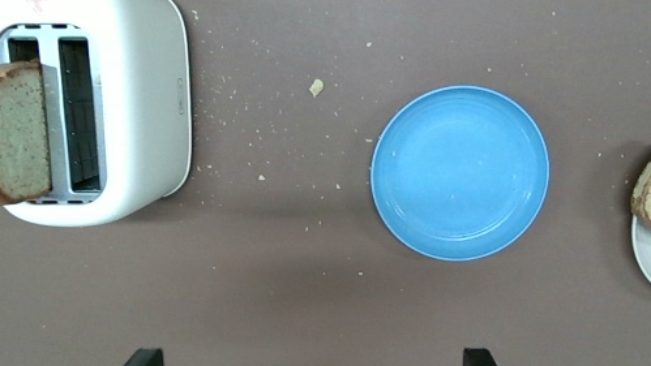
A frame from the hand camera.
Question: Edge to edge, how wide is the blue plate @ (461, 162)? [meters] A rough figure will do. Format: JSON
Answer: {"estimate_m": 0.20}

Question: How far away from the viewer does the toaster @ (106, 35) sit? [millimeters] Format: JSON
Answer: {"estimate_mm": 406}

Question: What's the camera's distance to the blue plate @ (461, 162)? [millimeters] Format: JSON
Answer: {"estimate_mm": 577}

